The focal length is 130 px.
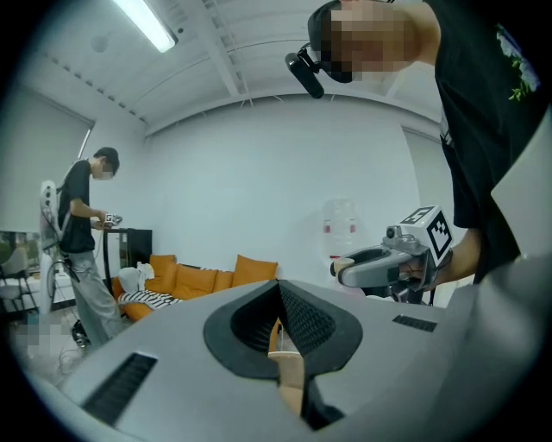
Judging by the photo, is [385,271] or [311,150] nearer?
[385,271]

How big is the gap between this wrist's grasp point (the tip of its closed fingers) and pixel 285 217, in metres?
1.219

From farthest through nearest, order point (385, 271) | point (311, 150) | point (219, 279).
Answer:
point (311, 150) → point (219, 279) → point (385, 271)

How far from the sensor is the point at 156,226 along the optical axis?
152.9 centimetres

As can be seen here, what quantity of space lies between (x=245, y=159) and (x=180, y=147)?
46.85 inches

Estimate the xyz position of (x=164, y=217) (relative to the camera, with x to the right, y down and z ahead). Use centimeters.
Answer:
(-160.2, -2.2, 152.0)

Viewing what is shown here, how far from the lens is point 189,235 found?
1444 millimetres

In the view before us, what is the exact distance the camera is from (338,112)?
4.384ft

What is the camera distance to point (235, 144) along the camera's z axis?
1463 millimetres

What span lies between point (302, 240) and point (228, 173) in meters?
1.126

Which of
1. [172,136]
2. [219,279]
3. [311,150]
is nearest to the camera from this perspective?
[219,279]

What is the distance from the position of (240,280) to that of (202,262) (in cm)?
58.9

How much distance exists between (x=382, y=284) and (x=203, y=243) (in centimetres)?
164.5

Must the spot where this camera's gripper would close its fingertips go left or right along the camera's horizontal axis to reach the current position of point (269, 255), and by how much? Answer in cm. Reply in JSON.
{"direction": "left", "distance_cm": 8.4}

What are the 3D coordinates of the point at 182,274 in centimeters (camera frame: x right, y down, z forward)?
(-105.8, 63.2, 120.8)

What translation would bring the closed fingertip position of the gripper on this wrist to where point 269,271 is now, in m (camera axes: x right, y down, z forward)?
(-0.078, 0.455, 1.089)

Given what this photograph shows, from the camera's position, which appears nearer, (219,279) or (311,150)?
(219,279)

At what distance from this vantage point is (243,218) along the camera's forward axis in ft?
4.513

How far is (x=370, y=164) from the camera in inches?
49.26

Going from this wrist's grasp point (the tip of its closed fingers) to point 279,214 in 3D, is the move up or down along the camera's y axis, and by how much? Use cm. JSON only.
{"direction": "up", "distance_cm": 9.6}

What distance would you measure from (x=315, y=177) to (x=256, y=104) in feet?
4.546

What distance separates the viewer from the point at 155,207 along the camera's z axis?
5.107 feet

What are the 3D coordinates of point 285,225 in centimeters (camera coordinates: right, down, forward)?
(8.3, 7.2, 131.8)

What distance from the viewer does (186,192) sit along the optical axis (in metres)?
1.496

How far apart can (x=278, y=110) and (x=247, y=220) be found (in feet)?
4.862

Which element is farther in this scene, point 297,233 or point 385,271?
point 297,233

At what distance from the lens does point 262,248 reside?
4.352 ft
